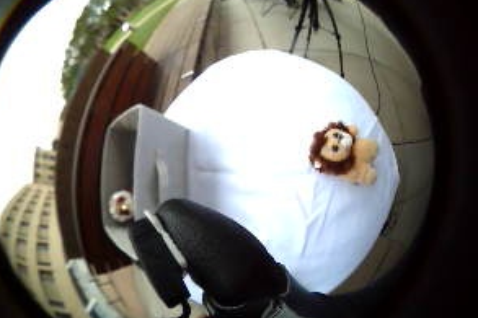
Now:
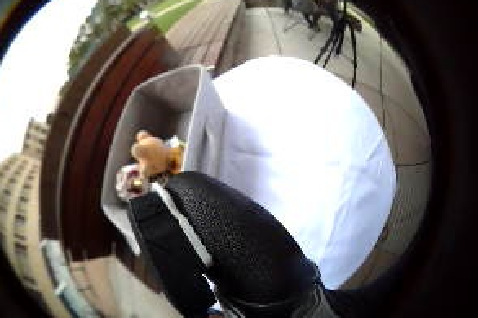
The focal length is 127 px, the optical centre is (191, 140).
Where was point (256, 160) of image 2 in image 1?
[218, 178]
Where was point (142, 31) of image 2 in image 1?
[120, 52]
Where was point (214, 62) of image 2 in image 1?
[192, 67]
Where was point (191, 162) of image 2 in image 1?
[142, 196]
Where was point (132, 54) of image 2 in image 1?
[115, 76]
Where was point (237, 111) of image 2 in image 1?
[198, 129]
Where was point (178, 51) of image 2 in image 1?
[158, 61]
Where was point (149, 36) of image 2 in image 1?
[126, 56]
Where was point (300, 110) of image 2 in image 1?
[262, 116]
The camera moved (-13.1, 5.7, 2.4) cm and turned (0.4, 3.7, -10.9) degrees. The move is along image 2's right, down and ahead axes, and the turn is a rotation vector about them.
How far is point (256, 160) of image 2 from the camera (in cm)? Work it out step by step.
Match in image 1: (218, 178)
Lens distortion: too large to triangulate
Depth by eye ≈ 28.1 cm
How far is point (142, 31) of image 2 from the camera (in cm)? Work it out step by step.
Match in image 1: (120, 52)
Lens distortion: too large to triangulate
Depth by eye ≈ 103.9 cm
